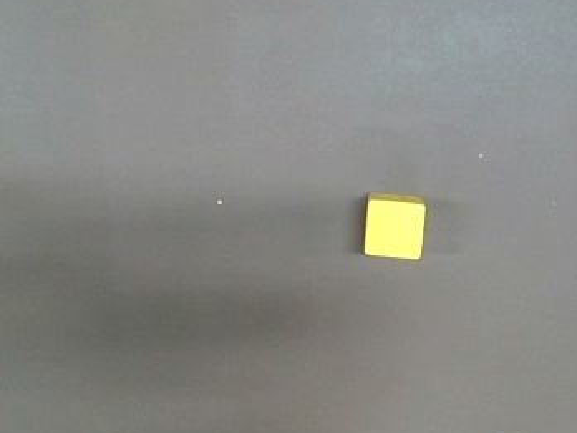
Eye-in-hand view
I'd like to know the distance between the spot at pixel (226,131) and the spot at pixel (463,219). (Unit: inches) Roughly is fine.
Straight line: 9 in.

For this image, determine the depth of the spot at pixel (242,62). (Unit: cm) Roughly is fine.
59 cm or so.

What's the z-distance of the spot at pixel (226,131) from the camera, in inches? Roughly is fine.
Close to 24 in.

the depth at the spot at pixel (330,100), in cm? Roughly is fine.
The depth is 59 cm.

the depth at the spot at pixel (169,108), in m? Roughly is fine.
Estimated at 0.61 m.

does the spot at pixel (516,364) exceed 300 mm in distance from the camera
yep

